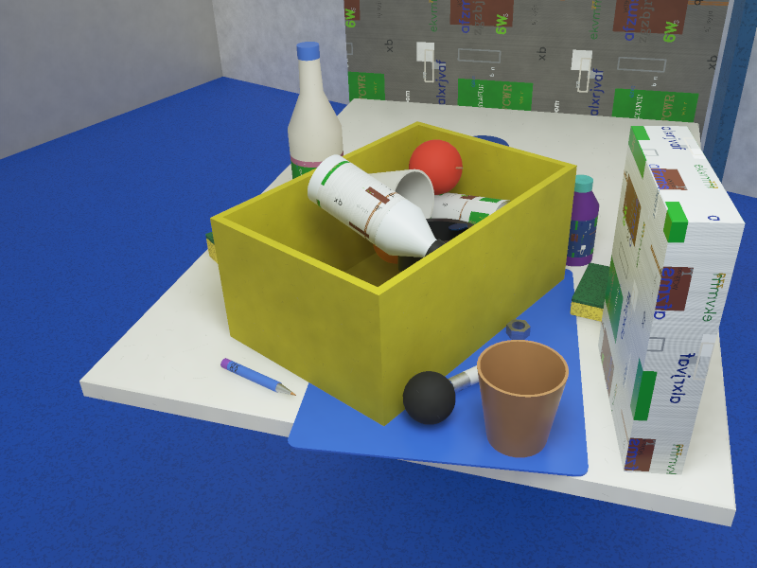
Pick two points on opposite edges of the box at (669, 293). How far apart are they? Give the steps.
True size ≈ 33.2 cm
Edges: (643, 471), (693, 136)
Apparent size = √((693 − 643)² + (471 − 136)²) = 339 px
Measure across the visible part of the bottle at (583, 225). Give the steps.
True size ≈ 12.9 cm
Edges: (579, 266), (589, 176)
Apparent size = √((589 − 579)² + (266 − 176)²) = 91 px
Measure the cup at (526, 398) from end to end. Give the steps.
True size ≈ 11.7 cm
Edges: (518, 339), (534, 454)
Apparent size = √((534 − 518)² + (454 − 339)²) = 116 px
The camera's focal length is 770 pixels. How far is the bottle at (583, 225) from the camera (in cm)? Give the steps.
Distance = focal length × true size / apparent size = 770 × 12.9 / 91 = 109.2 cm
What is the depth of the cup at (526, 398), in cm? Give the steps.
Distance = focal length × true size / apparent size = 770 × 11.7 / 116 = 77.7 cm
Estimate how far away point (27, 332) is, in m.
2.509
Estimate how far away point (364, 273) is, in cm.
109.1
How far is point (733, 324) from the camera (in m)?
2.415
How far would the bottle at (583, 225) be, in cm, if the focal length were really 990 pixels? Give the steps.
Distance = focal length × true size / apparent size = 990 × 12.9 / 91 = 140.3 cm
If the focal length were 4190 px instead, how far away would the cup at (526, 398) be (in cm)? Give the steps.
Distance = focal length × true size / apparent size = 4190 × 11.7 / 116 = 422.6 cm
